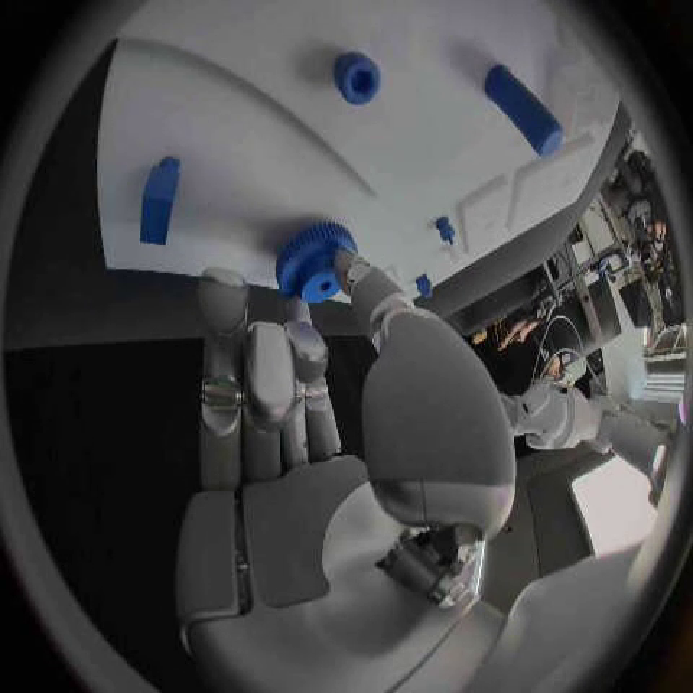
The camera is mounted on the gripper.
> Give me the range from the camera to point column 270, row 207.
about 9.9 cm
> Distance from camera to the blue toothed gear at pixel column 316, row 259 minus distance to point column 305, row 186: what is it?
about 3.0 cm
> Quick check: how far is point column 270, row 207 from the blue toothed gear at pixel column 316, row 259?
about 4.0 cm
> Report the depth value at point column 168, row 270.
about 10.3 cm
> Is the camera more than 10 cm away from point column 415, row 246?
yes
> Give the depth of point column 378, row 214 relative to the camera.
about 13.0 cm
